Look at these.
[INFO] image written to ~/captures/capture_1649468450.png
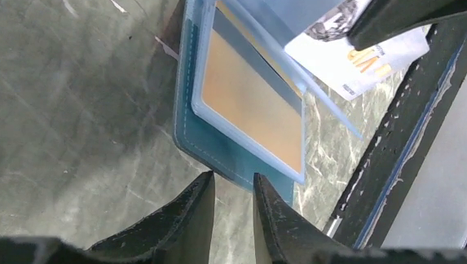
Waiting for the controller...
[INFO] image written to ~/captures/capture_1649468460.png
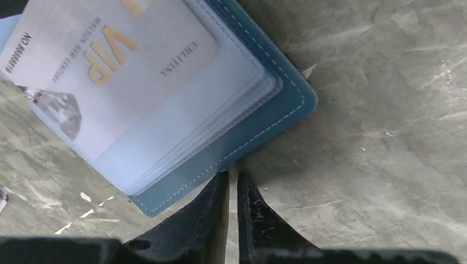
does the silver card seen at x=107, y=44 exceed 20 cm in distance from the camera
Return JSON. {"answer": false}
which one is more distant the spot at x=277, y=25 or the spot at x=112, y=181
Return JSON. {"answer": "spot at x=112, y=181"}
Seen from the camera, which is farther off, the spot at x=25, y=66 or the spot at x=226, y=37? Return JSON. {"answer": "spot at x=25, y=66"}
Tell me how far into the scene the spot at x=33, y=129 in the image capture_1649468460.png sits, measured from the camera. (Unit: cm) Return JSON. {"answer_cm": 18.4}
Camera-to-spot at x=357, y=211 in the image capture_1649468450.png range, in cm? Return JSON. {"answer_cm": 33.0}
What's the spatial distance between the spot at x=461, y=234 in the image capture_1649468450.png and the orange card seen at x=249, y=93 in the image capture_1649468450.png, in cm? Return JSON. {"answer_cm": 66.9}
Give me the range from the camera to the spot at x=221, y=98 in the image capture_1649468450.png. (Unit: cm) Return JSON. {"answer_cm": 14.3}
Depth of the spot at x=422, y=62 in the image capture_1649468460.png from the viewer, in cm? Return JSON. {"answer_cm": 10.1}
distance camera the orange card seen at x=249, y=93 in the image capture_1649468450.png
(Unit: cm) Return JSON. {"answer_cm": 16.1}
